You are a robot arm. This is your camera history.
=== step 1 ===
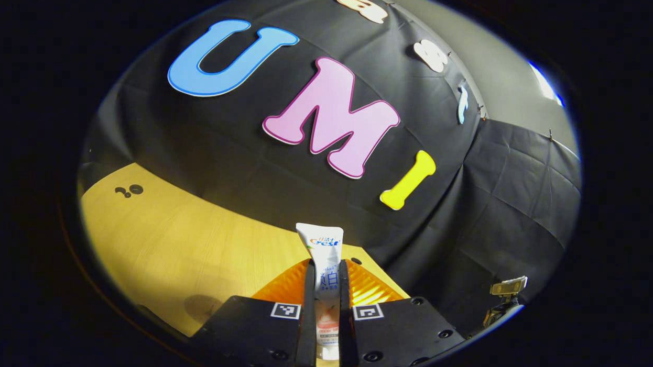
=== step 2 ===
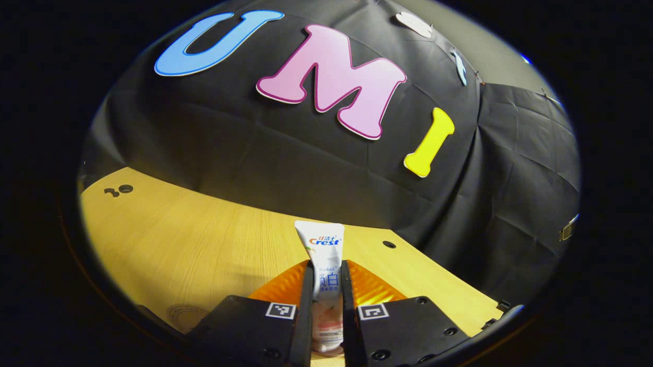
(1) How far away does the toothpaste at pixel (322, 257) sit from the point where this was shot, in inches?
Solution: 4.8 inches
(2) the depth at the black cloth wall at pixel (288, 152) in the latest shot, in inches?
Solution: 15.6 inches
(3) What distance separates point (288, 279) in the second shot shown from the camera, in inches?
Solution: 3.9 inches
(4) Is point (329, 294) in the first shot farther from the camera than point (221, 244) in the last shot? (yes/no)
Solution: no
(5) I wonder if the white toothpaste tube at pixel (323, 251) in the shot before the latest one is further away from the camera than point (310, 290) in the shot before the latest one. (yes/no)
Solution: yes
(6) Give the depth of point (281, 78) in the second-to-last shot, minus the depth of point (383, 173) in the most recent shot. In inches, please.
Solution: -6.5 inches
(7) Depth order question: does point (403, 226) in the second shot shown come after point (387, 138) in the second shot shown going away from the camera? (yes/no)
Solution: yes
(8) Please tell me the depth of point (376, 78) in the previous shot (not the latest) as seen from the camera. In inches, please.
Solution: 16.0 inches
